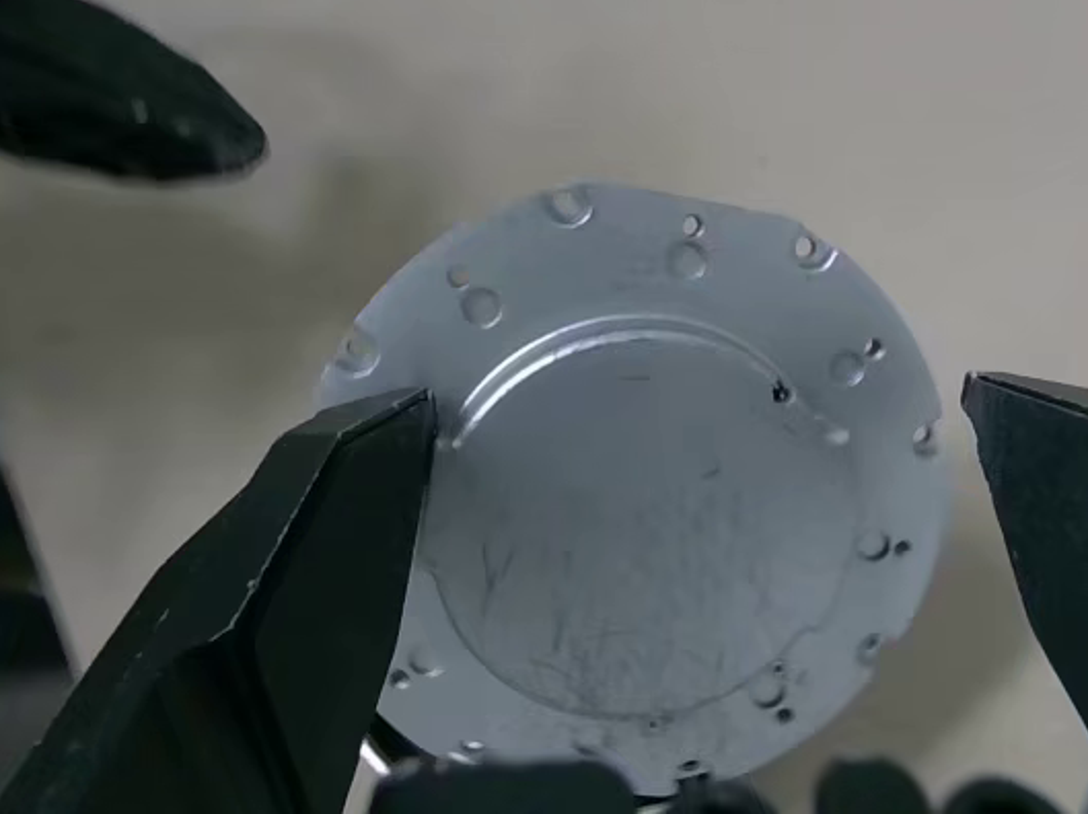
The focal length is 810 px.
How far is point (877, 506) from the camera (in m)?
0.100
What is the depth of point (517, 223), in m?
0.100
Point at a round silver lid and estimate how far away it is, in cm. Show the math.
Position in the image: (692, 494)
Opposite edges: (588, 185), (700, 772)
Span in pixels = sqrt((700 - 588)^2 + (772 - 185)^2) = 598 px
True span: about 7.2 cm
Depth = focal length * true span / span in pixels = 810 * 7.2 / 598 = 9.8 cm
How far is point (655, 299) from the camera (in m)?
0.100
